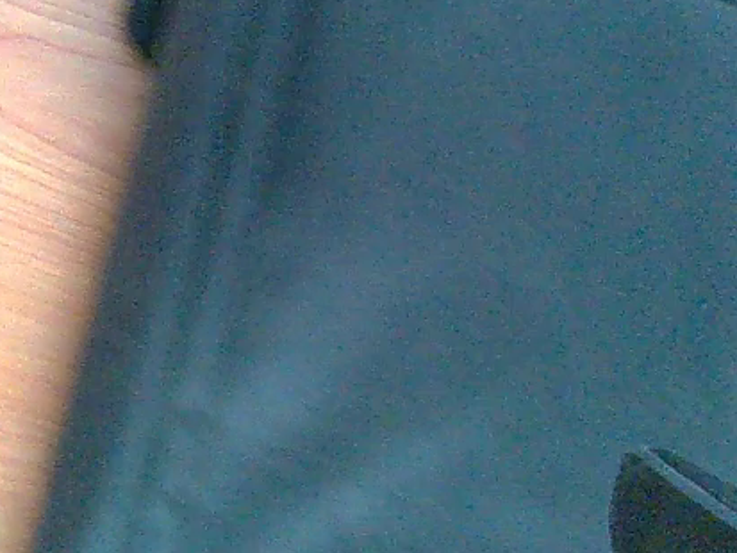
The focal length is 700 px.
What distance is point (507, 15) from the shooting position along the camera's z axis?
254 millimetres

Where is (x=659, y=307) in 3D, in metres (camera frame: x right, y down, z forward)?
(0.117, 0.012, 0.297)

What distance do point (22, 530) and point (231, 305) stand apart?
0.10 metres

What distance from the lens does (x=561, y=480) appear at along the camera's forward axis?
26.1cm

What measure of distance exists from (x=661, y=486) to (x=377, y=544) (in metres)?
0.15

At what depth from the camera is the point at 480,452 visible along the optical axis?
9.56 inches

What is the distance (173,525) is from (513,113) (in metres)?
0.18

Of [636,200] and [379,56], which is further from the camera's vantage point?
[636,200]

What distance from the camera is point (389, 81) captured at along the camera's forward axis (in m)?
0.23

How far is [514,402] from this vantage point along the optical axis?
0.825 feet

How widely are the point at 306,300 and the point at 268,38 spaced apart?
0.267ft

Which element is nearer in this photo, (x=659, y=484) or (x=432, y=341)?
(x=659, y=484)

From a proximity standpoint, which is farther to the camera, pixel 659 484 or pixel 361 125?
pixel 361 125

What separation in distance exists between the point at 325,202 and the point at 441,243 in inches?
1.73

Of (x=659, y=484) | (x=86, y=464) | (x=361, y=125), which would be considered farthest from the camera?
(x=361, y=125)

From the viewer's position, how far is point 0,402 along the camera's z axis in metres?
0.21

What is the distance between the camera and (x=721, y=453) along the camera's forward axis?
0.32 metres

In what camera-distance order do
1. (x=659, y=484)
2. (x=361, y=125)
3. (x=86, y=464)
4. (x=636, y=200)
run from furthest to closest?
1. (x=636, y=200)
2. (x=361, y=125)
3. (x=86, y=464)
4. (x=659, y=484)

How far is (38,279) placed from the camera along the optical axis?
220mm

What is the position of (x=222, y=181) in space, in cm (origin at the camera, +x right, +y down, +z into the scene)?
(-4.3, -2.8, 20.3)

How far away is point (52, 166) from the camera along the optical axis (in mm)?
228

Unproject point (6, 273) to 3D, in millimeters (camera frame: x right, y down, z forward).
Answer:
(-118, -1, 215)

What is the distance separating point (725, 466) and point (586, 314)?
10.5 centimetres
